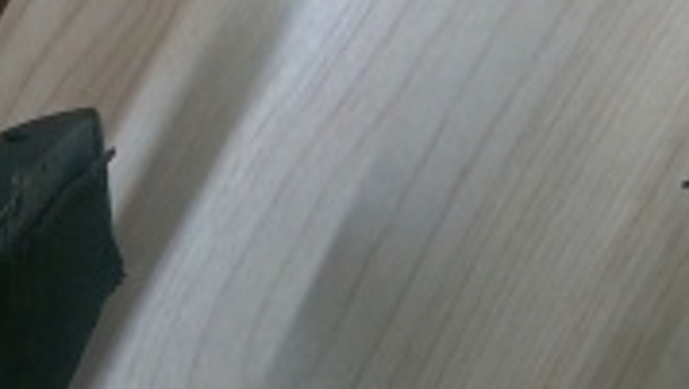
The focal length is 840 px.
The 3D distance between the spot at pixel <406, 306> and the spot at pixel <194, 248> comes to 3.5 centimeters.
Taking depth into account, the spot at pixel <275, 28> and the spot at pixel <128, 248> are 4.3 centimeters apart.
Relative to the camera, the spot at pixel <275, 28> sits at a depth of 13.5 centimeters.
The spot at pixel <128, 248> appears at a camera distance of 13.7 centimeters.
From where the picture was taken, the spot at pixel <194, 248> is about 13.4 centimeters away.
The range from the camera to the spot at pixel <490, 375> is 11.9 centimeters.
